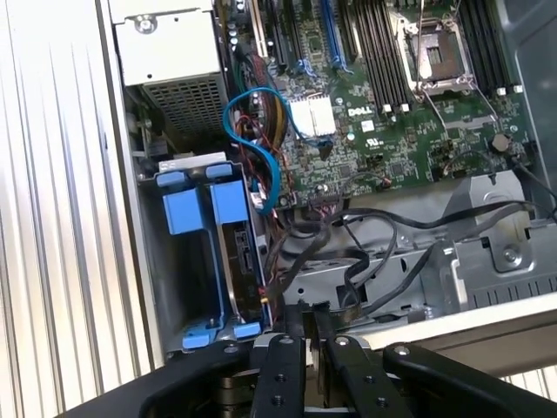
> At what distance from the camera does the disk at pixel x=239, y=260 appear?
22.6 cm from the camera.
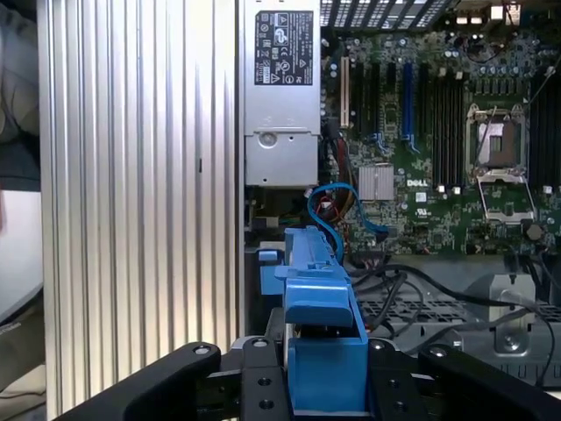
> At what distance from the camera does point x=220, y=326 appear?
46.9 cm from the camera.
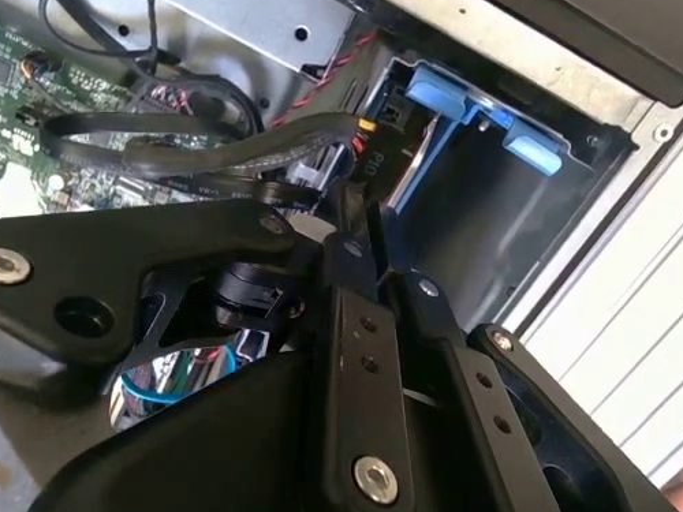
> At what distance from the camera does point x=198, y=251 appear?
9.4 cm from the camera.
